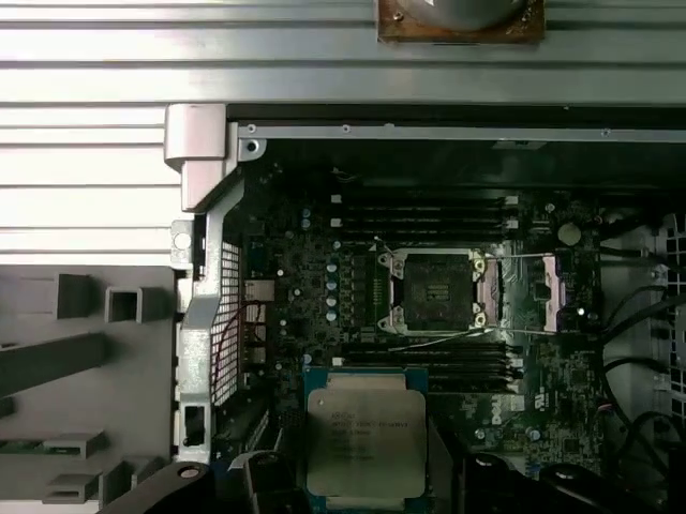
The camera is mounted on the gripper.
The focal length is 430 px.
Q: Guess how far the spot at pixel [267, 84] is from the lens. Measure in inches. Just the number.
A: 15.8
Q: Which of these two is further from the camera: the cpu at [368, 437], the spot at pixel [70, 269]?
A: spot at pixel [70, 269]
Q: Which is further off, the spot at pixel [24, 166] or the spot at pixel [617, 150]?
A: spot at pixel [24, 166]
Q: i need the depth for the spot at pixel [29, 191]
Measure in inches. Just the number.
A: 15.6
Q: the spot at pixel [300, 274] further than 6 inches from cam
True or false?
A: true
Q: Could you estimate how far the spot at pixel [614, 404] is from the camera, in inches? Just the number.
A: 13.8
